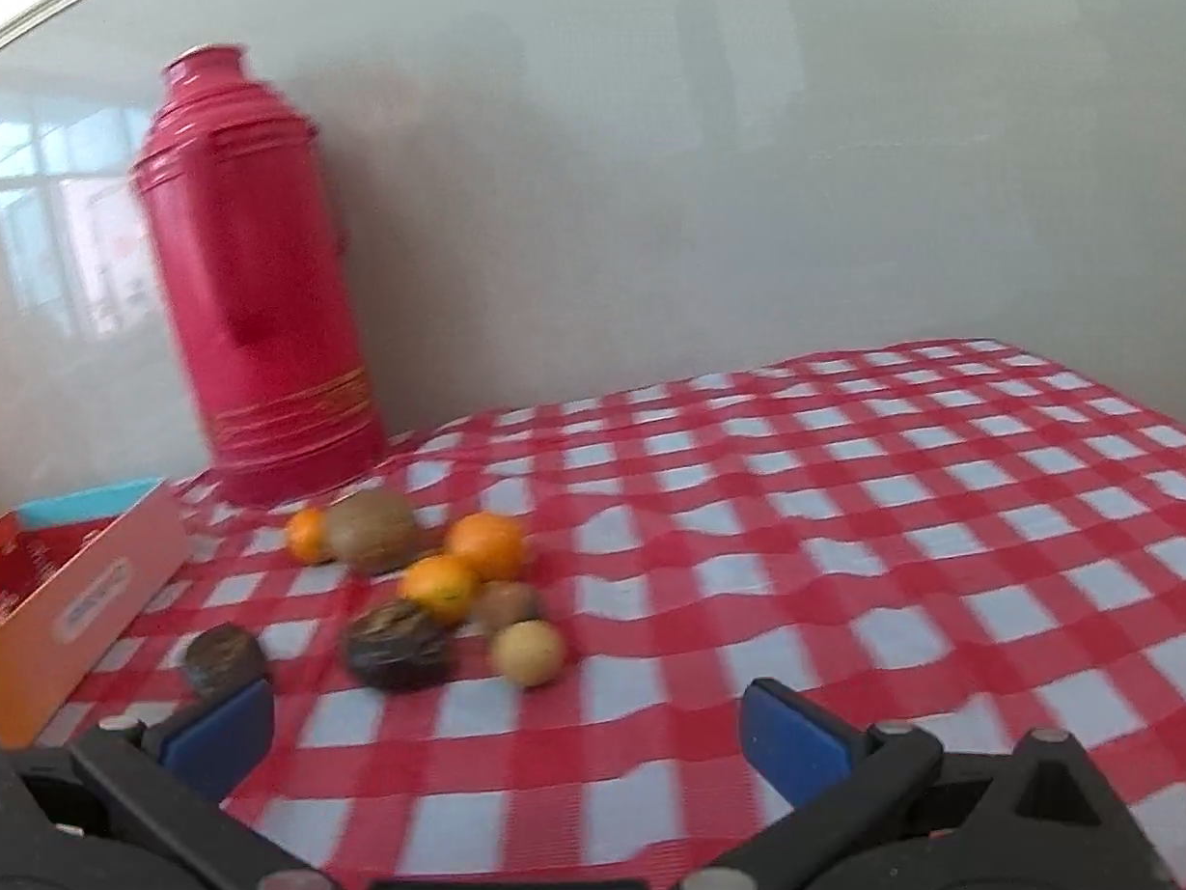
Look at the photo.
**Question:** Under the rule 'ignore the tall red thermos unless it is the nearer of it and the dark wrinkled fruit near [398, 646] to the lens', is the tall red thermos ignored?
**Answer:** Yes.

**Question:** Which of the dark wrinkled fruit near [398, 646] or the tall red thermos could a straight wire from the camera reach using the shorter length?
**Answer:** The dark wrinkled fruit.

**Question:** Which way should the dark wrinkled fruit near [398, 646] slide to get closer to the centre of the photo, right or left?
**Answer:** Right.

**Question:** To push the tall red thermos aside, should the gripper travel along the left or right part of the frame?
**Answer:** Left.

